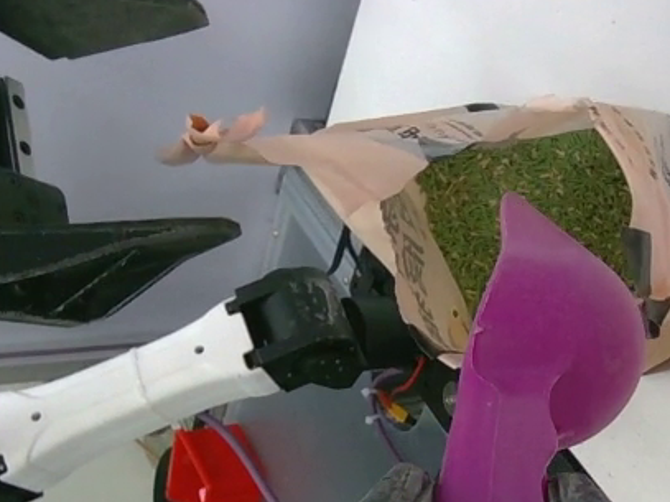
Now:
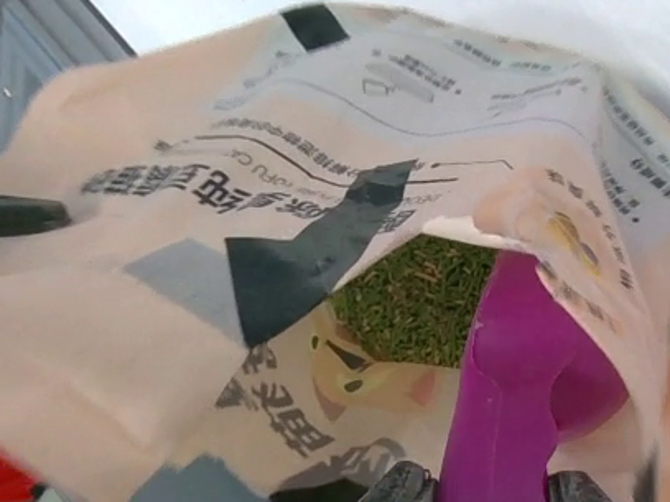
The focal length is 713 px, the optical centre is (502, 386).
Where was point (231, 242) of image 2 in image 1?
moved
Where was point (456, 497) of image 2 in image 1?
on the gripper
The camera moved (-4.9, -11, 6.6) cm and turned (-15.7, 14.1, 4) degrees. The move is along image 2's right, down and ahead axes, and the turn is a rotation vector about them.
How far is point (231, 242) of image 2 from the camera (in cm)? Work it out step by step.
In image 1: it moved, so can't triangulate
Estimated depth ~ 16.0 cm
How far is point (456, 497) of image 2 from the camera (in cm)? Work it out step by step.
In image 1: it moves with the camera, so can't triangulate
Estimated depth ~ 11.9 cm
